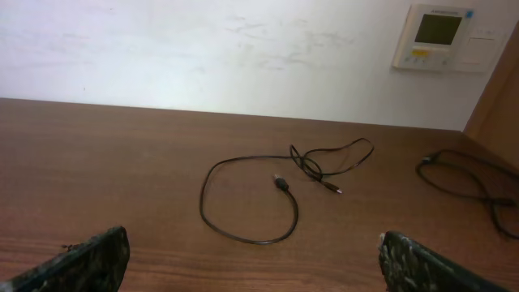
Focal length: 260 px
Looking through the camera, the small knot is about 0.46 m away.
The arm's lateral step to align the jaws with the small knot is 0.08 m to the right.
